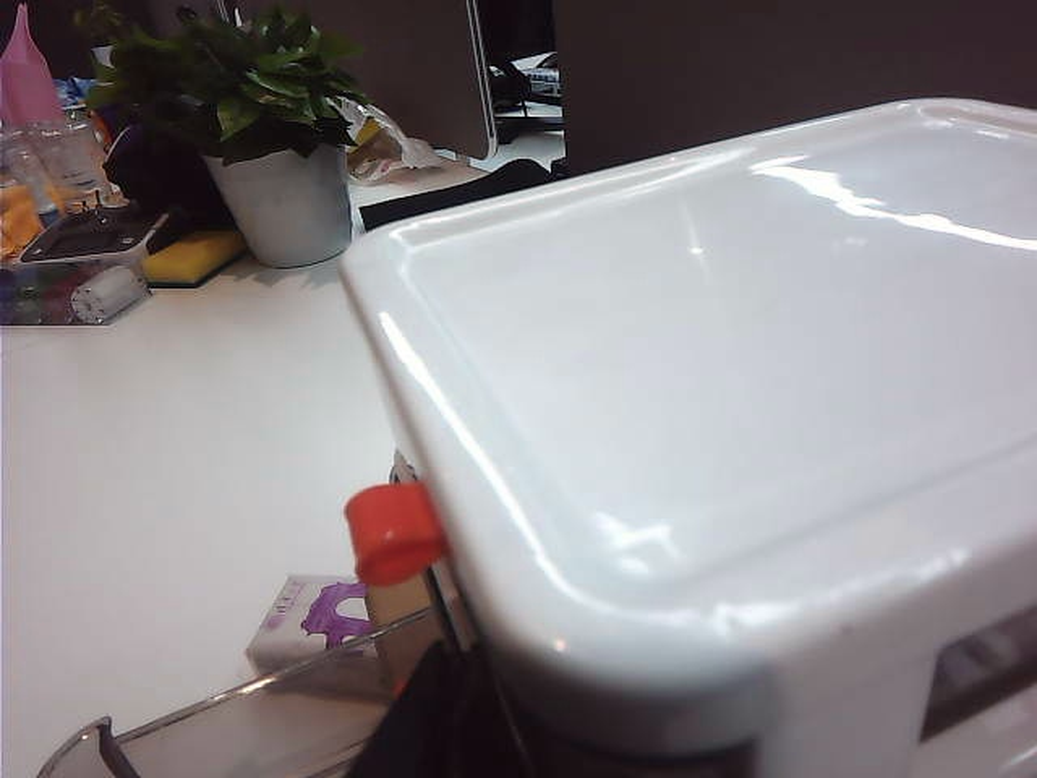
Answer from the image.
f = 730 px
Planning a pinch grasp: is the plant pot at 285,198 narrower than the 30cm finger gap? Yes
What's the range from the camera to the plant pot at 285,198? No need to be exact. 81cm
